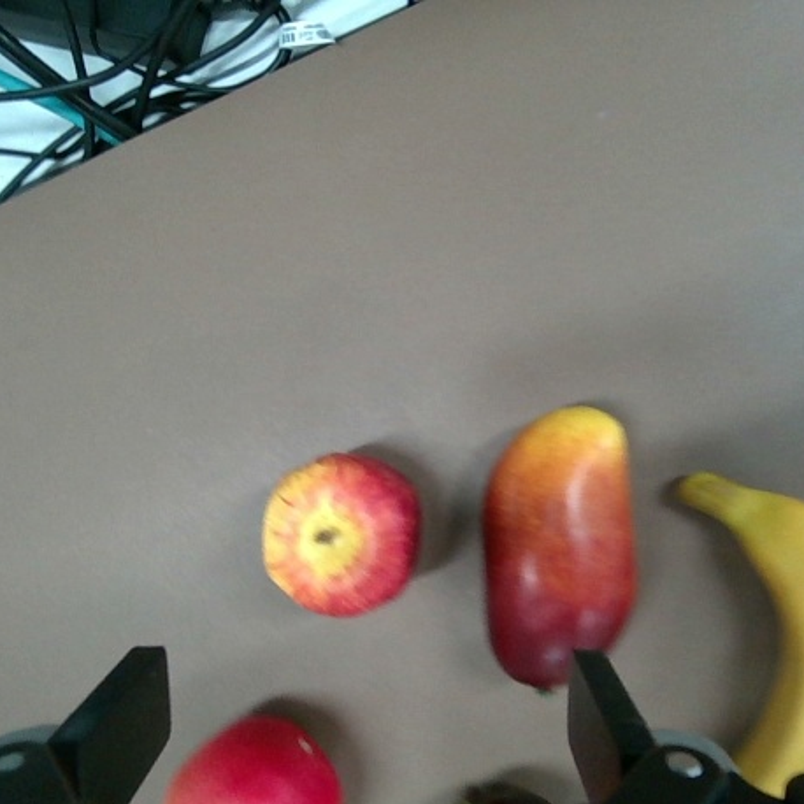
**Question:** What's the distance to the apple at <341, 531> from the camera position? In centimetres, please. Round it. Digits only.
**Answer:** 28

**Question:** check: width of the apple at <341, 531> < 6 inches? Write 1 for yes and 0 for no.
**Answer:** 1

